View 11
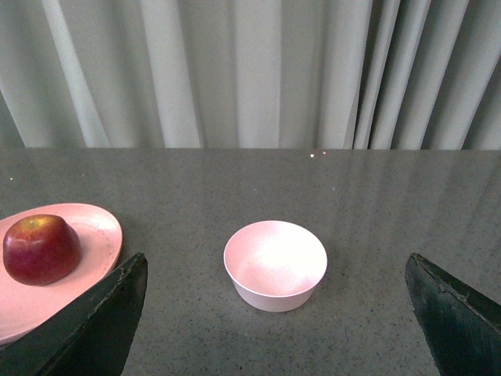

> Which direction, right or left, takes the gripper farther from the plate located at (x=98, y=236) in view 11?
right
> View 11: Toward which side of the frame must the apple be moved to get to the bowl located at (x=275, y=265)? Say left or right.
right
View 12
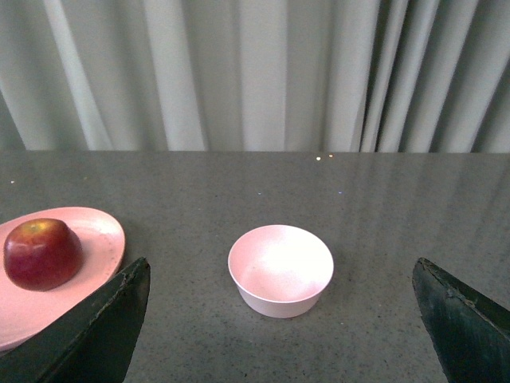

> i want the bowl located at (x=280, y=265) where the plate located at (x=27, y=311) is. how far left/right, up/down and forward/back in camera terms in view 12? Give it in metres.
0.298 to the left / 0.039 down / 0.071 back
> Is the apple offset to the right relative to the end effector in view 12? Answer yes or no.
no
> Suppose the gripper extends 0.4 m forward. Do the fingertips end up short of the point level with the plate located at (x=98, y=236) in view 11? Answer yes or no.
no
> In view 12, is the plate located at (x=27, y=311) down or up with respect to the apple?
down
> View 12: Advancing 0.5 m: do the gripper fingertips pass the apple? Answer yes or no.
yes
